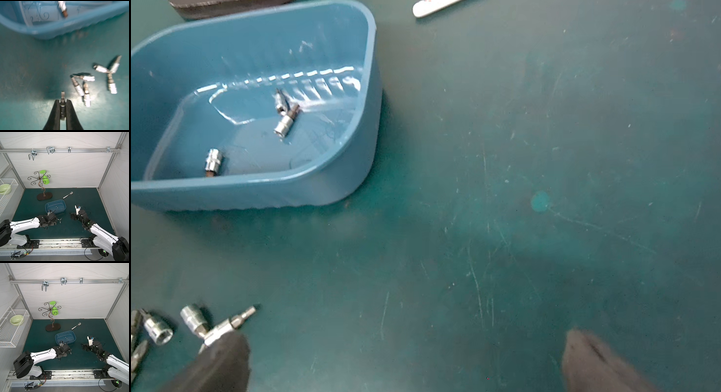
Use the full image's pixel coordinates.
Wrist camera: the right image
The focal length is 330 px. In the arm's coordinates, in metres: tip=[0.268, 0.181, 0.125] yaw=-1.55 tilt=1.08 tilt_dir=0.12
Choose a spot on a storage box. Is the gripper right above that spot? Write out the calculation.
Storage box: at (225, 188)
Spot straight below the gripper: (444, 387)
Offset right in the image ≈ -0.134 m
Offset up in the image ≈ 0.103 m
Image right, in the arm's axes = (cos(yaw), sin(yaw)) = (cos(-1.55), sin(-1.55)) = (0.021, -1.000)
Image up, in the arm's axes = (-sin(yaw), cos(yaw)) = (1.000, 0.021)
Move = offset right × image right + offset up × image up = -0.134 × (0.021, -1.000) + 0.103 × (1.000, 0.021) = (0.100, 0.136) m
Target = tip + move = (0.268, 0.181) + (0.100, 0.136) = (0.368, 0.317) m
Length of the move = √(0.100² + 0.136²) = 0.169 m
Lined up (within 0.02 m)? 0.169 ≥ 0.02, so no
